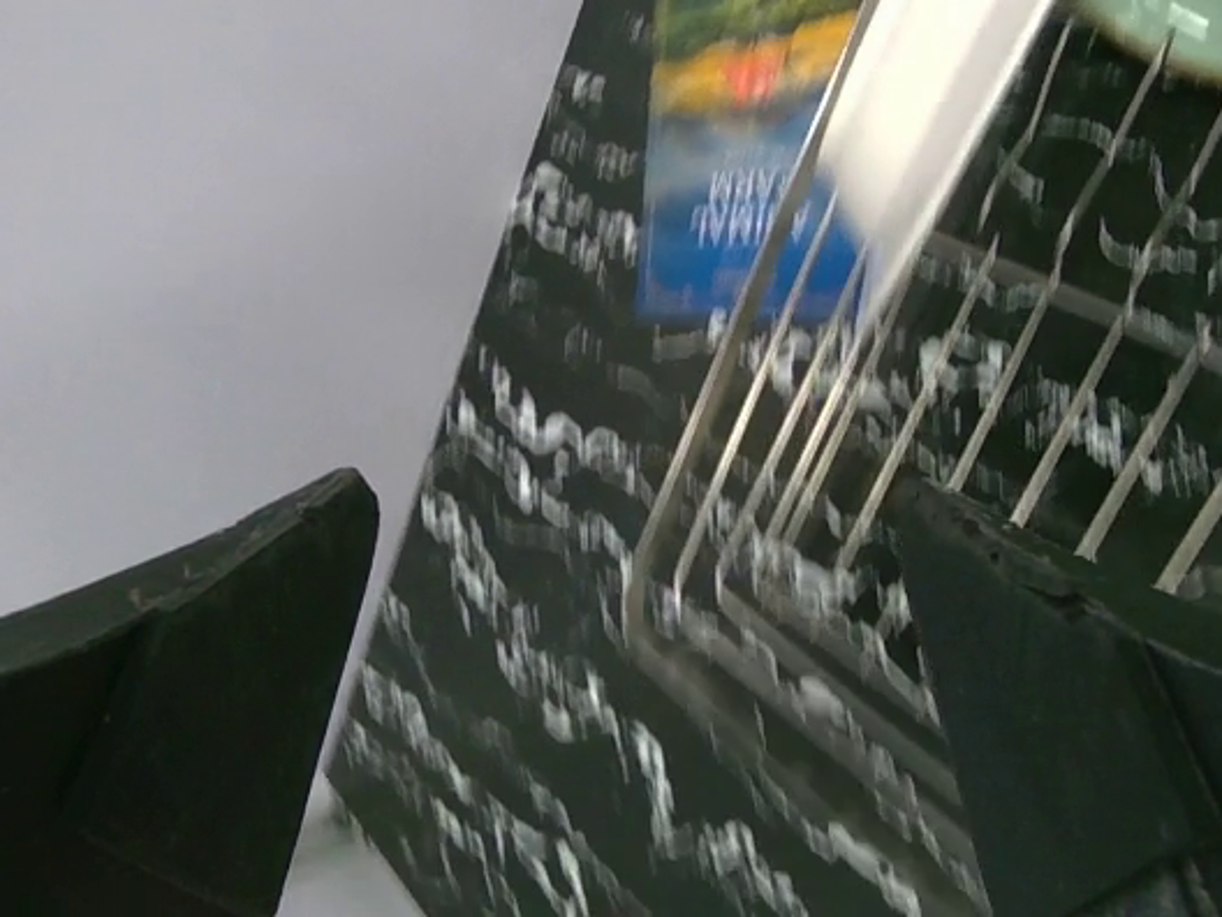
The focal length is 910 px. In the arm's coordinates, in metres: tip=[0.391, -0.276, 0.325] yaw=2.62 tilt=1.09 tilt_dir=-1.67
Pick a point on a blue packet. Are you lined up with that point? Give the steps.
Blue packet: at (748, 153)
Going straight down, the gripper lands at: (1077, 458)
Error right in the picture ≈ -0.161 m
Error up in the picture ≈ 0.161 m
Picture right, in the arm's axes = (cos(yaw), sin(yaw)) = (cos(2.62), sin(2.62)) = (-0.867, 0.498)
Picture up, in the arm's axes = (-sin(yaw), cos(yaw)) = (-0.498, -0.867)
Move = error right × picture right + error up × picture up = -0.161 × (-0.867, 0.498) + 0.161 × (-0.498, -0.867) = (0.059, -0.220) m
Goal = tip + move = (0.391, -0.276) + (0.059, -0.220) = (0.450, -0.496) m
Distance to move = √(0.059² + (-0.220)²) = 0.228 m
Lined up (within 0.02 m)? 0.228 ≥ 0.02, so no
